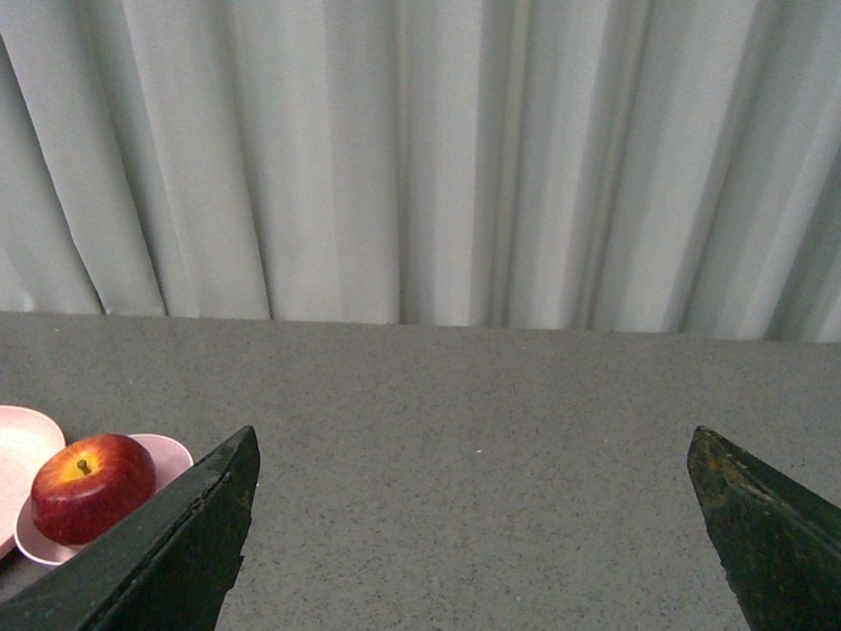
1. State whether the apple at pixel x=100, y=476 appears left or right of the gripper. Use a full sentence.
To line up with the apple at pixel x=100, y=476, the gripper must shift left.
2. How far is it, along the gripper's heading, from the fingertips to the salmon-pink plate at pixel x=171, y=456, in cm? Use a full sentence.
Only counting the approach direction, the salmon-pink plate at pixel x=171, y=456 is forward of the fingertip plane by 24.7 cm.
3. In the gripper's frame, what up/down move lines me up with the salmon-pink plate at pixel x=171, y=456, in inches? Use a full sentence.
The up/down move of the end effector in its own frame that lines it up with the salmon-pink plate at pixel x=171, y=456 is 9.8 in down.
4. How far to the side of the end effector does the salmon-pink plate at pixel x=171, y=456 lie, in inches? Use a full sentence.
The off-center distance of the salmon-pink plate at pixel x=171, y=456 from the gripper centerline is 8.7 in left.
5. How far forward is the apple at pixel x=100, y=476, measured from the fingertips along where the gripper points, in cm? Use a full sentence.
The approach depth from the fingertips to the apple at pixel x=100, y=476 is about 18.5 cm.
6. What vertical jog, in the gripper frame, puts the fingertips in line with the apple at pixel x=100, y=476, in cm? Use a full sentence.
The TCP, moving up or down in the end effector's frame to center on the apple at pixel x=100, y=476, needs to go 20.7 cm down.
